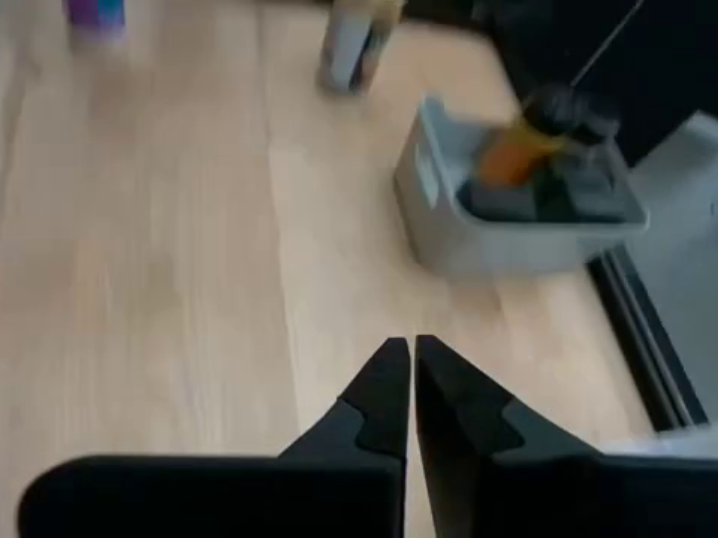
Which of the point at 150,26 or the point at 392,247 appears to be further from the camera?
the point at 150,26

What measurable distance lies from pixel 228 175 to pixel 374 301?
15.9cm

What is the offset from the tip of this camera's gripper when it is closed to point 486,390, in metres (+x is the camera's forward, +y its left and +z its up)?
(-0.033, -0.008, 0.000)

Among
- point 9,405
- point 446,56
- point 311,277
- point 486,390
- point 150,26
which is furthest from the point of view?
point 446,56

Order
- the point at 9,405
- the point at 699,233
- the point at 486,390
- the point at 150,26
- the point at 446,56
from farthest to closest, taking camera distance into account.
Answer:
the point at 699,233
the point at 446,56
the point at 150,26
the point at 9,405
the point at 486,390

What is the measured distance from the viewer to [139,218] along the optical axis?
1.181 feet

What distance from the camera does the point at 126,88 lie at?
1.361 feet

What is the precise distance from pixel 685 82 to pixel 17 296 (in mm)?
1944

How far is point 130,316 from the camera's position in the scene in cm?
32.4

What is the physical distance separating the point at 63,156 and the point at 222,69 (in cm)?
16.8

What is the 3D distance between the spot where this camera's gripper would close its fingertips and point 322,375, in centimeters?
24.2

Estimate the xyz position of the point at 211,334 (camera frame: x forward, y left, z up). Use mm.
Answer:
(333, 101, -45)

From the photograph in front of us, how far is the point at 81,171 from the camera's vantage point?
0.365m

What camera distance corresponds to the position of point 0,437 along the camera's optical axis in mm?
270

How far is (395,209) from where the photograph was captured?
1.432ft

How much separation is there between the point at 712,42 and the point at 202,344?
5.917ft

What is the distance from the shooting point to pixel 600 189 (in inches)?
15.76

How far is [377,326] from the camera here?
37.4 cm

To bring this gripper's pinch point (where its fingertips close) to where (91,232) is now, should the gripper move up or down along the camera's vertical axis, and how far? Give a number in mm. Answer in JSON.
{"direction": "up", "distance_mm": 45}

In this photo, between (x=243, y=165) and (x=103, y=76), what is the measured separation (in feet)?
0.468

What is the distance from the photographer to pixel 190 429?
11.82 inches

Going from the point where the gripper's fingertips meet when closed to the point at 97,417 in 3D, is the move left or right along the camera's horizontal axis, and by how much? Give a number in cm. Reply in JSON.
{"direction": "left", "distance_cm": 16.8}

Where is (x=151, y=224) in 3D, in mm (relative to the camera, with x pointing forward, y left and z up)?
(361, 154, 33)

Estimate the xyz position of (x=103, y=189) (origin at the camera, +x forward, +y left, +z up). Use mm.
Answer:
(363, 191, 60)

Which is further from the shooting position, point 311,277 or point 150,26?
point 150,26

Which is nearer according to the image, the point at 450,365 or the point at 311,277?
the point at 450,365

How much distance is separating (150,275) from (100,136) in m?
0.132
